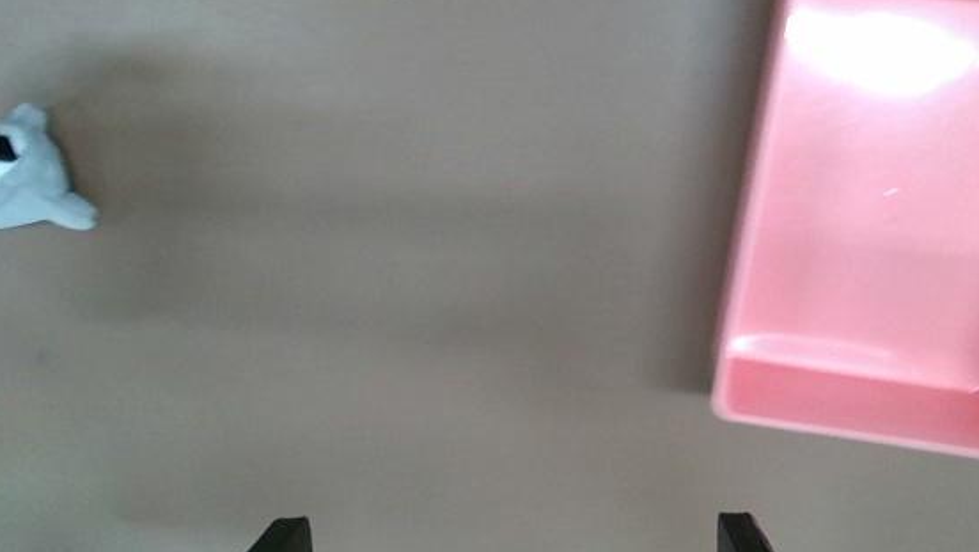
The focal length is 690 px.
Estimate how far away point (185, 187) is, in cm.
59.2
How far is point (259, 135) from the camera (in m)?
0.572
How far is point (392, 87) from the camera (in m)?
0.549
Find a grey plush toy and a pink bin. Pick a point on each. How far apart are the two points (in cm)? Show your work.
Grey plush toy: at (31, 192), depth ~ 55.7 cm
Pink bin: at (924, 283), depth ~ 53.9 cm
Difference in the image plane ~ 72.6 cm
Depth difference = 55.7 - 53.9 = 1.8 cm
Total distance = sqrt(difference in the image plane**2 + depth difference**2) = sqrt(72.6**2 + 1.8**2) = 72.6 cm
